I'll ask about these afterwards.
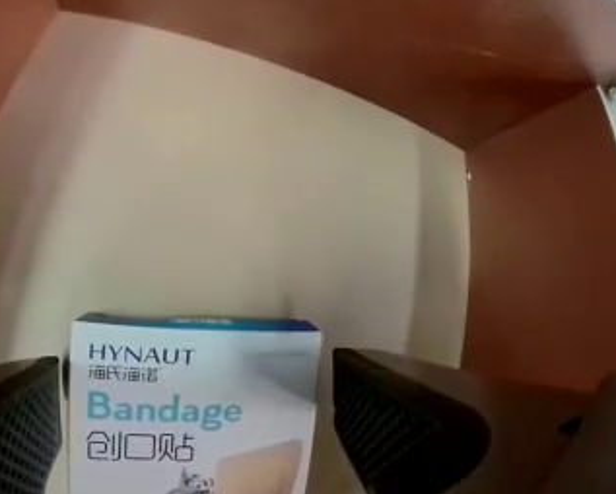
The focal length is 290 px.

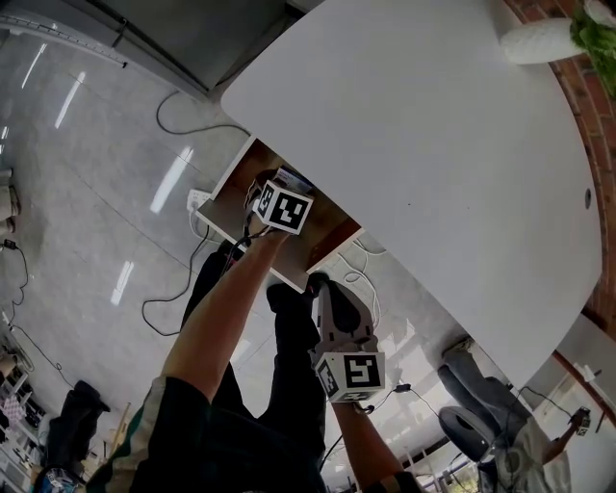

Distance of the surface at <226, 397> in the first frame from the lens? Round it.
Around 8 cm

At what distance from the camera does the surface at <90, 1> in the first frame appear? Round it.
Around 8 cm

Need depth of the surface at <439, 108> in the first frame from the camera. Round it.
Around 16 cm

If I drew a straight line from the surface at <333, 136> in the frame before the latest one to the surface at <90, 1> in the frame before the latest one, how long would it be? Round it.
Around 14 cm

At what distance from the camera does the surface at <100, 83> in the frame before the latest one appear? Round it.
Around 9 cm

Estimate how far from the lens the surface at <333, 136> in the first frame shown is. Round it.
Around 14 cm

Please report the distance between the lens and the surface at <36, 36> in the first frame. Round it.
Around 7 cm

